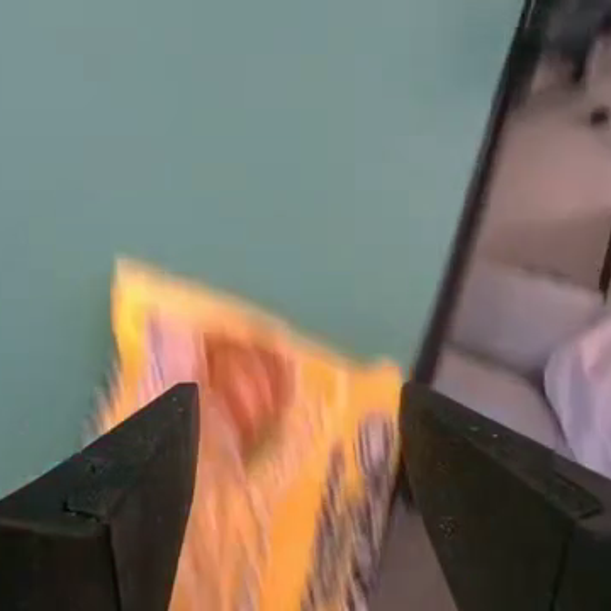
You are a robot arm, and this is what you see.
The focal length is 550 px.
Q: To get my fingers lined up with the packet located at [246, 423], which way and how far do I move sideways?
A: Just about 1.2 centimeters to the left.
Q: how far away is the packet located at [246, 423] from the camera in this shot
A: About 17.5 centimeters.
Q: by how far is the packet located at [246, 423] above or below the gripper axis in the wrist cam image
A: Go 3.8 centimeters down.
